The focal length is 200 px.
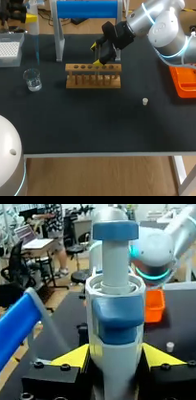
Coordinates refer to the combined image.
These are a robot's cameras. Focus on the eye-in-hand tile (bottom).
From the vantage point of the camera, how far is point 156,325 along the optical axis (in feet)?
2.375

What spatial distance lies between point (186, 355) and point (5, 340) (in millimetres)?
496

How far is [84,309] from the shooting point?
2.916ft

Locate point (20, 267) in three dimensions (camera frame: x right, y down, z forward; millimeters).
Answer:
(-786, -325, 1926)

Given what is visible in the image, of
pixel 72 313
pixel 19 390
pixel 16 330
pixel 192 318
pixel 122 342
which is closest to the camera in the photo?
pixel 122 342

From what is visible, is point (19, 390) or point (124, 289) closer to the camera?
point (124, 289)

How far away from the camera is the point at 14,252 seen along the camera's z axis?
1630 mm

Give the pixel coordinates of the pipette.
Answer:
[114,299]

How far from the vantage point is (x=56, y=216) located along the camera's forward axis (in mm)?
2776

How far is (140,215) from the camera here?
4.873 metres

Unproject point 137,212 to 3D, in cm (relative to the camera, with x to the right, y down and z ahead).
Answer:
(101.0, -232.3, 483.7)

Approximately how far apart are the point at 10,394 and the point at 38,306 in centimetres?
29.3

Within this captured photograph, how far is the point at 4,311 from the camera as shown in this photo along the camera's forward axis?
2574 mm

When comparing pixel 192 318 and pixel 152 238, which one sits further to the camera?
pixel 192 318

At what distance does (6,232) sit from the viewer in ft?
9.738

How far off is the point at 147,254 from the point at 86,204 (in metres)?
5.434

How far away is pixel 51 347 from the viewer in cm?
69.4

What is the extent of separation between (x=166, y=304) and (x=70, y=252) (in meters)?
2.237
